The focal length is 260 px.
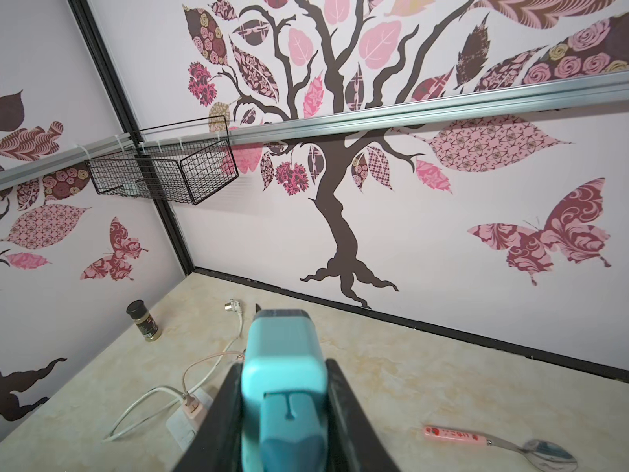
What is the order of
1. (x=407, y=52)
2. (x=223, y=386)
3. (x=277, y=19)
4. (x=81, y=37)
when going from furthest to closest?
1. (x=81, y=37)
2. (x=277, y=19)
3. (x=407, y=52)
4. (x=223, y=386)

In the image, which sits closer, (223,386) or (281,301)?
(223,386)

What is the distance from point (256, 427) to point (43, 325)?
0.840 meters

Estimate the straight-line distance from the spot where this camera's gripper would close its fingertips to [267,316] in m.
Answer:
0.022

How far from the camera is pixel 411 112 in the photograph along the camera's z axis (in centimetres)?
44.2

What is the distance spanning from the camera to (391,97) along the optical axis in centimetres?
45.4

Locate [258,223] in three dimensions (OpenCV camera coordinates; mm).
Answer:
(-157, -34, 713)

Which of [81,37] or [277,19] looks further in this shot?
[81,37]

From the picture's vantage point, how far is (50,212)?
0.571m

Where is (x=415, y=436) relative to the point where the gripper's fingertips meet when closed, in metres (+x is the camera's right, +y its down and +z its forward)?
(0.165, 0.244, 0.347)

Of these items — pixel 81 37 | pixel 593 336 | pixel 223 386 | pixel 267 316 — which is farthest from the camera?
pixel 81 37

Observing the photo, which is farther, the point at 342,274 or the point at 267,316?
the point at 342,274

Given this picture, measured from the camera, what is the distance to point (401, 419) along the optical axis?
46.5 centimetres

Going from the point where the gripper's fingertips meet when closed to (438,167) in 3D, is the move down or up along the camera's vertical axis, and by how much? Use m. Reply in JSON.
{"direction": "up", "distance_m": 0.161}

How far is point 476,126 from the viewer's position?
44.2 centimetres

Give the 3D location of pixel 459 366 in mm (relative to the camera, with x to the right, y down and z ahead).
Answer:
(265, 224, 531)

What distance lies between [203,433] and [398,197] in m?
0.528

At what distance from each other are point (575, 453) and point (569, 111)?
0.437 metres

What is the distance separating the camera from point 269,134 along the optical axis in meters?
0.548

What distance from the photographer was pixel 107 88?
0.637 m

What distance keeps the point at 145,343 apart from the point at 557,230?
0.898 m

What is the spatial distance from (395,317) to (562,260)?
1.020 feet

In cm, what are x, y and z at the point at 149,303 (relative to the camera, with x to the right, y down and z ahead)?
(-55.2, 21.1, 83.2)

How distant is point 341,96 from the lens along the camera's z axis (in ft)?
1.575

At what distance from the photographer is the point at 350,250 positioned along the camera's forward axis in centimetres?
64.5

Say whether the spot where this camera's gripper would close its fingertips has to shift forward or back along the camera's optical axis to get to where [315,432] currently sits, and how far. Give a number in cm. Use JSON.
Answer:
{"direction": "back", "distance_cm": 2.6}

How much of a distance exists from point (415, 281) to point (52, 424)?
2.701 feet
